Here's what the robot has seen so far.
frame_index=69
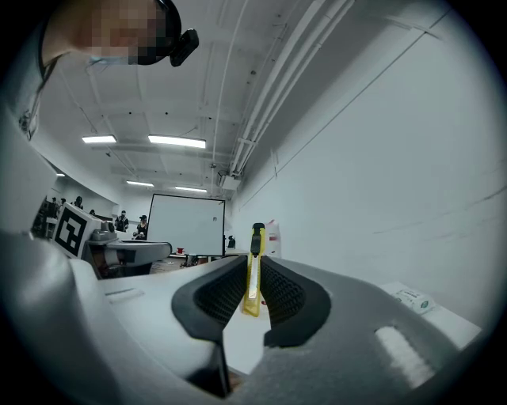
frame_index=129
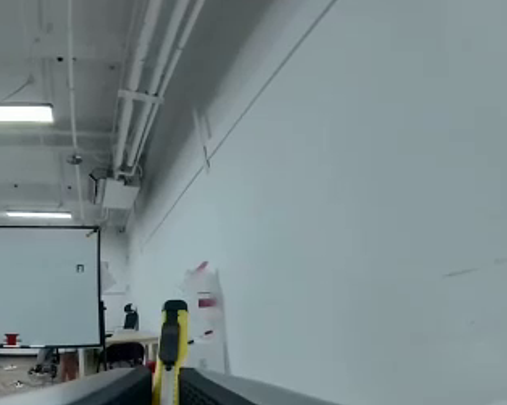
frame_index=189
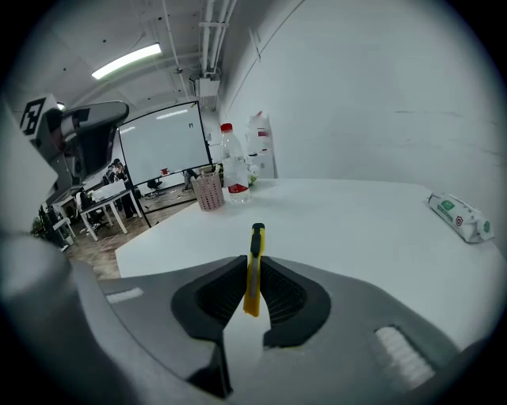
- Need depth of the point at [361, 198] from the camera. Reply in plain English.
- The point at [361, 198] sits about 0.26 m away.
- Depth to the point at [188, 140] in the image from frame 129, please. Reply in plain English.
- About 2.18 m.
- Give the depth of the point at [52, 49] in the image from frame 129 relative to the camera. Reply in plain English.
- Roughly 1.71 m from the viewpoint.
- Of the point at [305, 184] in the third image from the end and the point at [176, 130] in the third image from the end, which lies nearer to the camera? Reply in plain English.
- Going with the point at [305, 184] in the third image from the end.
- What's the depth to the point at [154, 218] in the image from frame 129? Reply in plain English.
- 2.91 m, roughly.
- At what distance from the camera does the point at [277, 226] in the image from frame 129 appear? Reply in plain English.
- I'd say 1.17 m.
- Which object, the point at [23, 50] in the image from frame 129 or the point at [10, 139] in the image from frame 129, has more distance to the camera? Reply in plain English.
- The point at [10, 139] in the image from frame 129 is further.
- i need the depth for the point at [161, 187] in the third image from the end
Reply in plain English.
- 4.21 m from the camera.
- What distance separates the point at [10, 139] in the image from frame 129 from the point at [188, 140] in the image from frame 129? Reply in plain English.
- It comes to 2.43 m.
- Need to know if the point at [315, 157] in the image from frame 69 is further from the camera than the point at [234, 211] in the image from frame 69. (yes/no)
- no
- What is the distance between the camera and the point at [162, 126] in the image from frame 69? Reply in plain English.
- That's 2.20 m.
